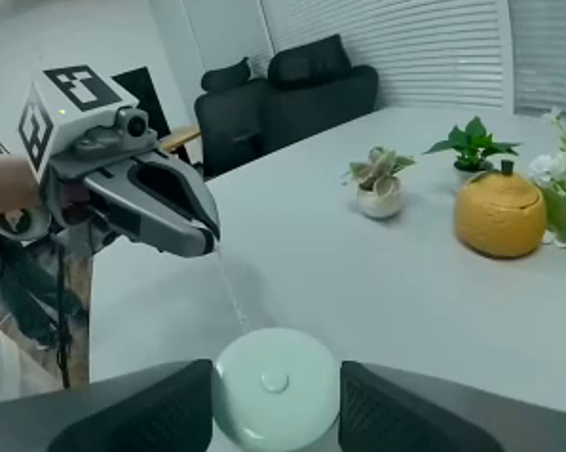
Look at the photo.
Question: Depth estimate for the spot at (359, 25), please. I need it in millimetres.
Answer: 903

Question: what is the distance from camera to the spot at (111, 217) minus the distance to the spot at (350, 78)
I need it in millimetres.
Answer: -784

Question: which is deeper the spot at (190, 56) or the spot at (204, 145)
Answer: spot at (190, 56)

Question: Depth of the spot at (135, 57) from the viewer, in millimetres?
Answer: 2780

